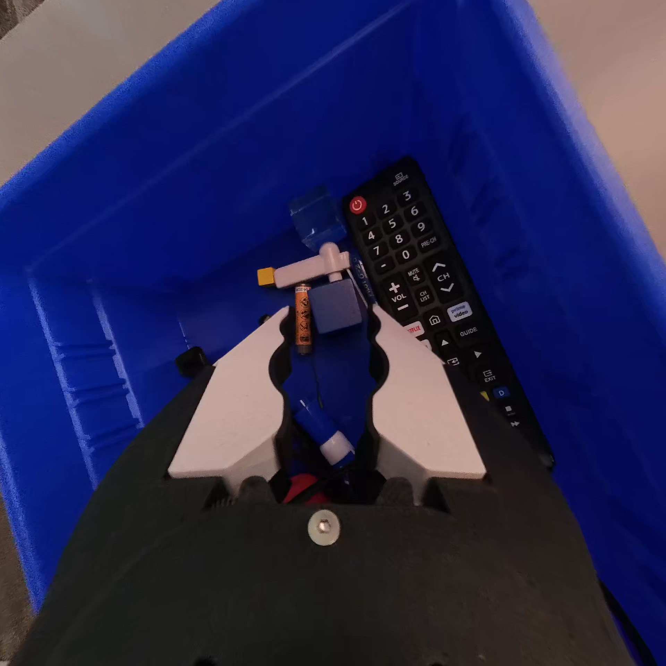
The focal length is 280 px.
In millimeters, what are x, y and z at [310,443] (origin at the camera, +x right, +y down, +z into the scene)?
(-13, 67, 169)

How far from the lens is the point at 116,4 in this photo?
0.731 feet

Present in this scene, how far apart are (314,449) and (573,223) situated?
15.5cm

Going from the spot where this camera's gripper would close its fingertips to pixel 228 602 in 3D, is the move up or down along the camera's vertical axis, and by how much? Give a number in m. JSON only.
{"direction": "down", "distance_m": 0.055}

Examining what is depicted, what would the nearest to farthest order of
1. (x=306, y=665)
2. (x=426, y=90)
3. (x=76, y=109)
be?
(x=306, y=665) → (x=426, y=90) → (x=76, y=109)

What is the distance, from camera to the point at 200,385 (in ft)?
0.282

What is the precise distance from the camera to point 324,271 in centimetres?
16.4

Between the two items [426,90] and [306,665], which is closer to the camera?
[306,665]

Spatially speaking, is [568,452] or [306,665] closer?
[306,665]

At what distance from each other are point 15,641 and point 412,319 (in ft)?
8.241

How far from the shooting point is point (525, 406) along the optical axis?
0.128 m

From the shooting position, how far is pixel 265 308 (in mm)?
187

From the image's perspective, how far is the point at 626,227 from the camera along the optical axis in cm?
5.6

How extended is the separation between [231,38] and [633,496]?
0.183 m

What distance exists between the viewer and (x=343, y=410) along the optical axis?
172 mm

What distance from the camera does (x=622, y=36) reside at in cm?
13.8

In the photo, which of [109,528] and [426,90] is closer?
[109,528]

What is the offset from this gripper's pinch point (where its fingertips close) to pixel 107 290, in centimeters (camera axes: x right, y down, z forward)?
(-13.3, -1.1, 1.3)

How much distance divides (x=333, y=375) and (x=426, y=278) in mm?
79

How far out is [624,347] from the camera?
0.066 m

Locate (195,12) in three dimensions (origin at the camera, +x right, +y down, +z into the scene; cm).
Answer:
(-10.0, -23.3, 20.3)

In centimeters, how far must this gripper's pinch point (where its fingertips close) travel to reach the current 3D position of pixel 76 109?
28.8

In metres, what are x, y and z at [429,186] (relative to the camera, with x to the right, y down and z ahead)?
(0.048, -0.073, 0.140)

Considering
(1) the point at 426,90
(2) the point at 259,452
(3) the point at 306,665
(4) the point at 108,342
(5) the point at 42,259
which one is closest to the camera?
(3) the point at 306,665

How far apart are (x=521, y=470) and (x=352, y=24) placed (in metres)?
0.137

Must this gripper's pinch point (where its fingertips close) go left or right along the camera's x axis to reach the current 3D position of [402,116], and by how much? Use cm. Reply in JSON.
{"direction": "right", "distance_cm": 3.2}

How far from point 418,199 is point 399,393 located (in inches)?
4.10
